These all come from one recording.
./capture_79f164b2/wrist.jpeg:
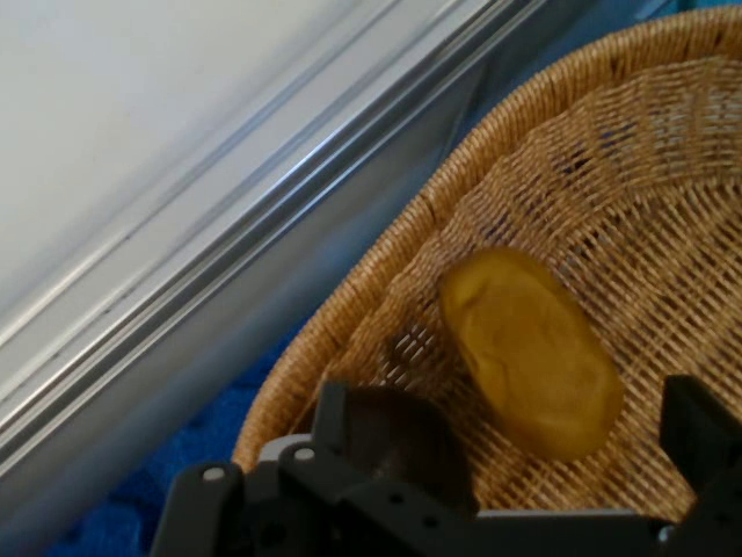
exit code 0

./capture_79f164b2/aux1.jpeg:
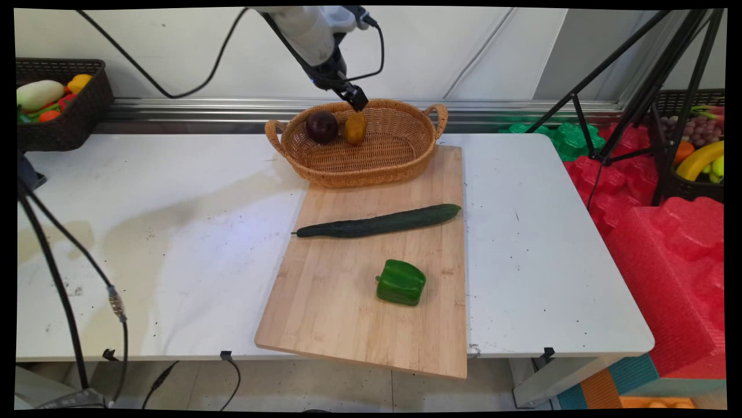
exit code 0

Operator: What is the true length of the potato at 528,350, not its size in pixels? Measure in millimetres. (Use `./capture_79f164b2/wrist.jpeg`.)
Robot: 90 millimetres
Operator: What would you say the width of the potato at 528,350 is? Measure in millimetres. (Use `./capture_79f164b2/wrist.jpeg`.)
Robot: 50 millimetres
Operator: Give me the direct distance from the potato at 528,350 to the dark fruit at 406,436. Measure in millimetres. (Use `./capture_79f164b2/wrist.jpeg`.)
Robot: 57 millimetres
